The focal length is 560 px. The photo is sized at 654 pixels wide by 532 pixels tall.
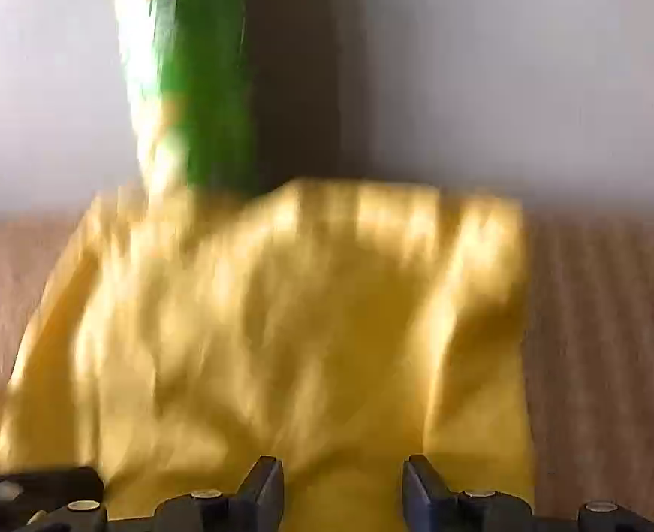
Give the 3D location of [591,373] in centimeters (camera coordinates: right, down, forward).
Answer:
(10.9, 4.1, 21.0)

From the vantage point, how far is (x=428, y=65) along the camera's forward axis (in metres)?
0.28

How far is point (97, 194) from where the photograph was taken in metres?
0.35

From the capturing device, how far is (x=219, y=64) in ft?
0.85

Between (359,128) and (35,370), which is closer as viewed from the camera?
(35,370)

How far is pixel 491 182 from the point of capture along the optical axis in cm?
30.2

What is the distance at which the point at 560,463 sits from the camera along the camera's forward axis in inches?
7.02

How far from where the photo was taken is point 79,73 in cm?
32.0

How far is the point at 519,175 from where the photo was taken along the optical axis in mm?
295

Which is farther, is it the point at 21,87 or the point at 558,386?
the point at 21,87

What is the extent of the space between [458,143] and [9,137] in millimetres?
308

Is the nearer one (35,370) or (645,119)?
(35,370)

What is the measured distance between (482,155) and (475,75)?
45 mm

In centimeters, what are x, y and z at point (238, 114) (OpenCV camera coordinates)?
(-4.4, -7.7, 27.2)

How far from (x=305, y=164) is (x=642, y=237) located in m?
0.19

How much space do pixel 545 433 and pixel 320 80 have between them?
0.696 ft

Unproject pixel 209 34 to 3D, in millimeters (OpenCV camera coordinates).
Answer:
(-56, -113, 251)

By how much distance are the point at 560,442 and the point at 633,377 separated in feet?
0.16

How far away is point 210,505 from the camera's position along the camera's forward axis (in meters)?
0.09

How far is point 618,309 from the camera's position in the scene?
234mm

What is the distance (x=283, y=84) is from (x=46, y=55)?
16.6 cm
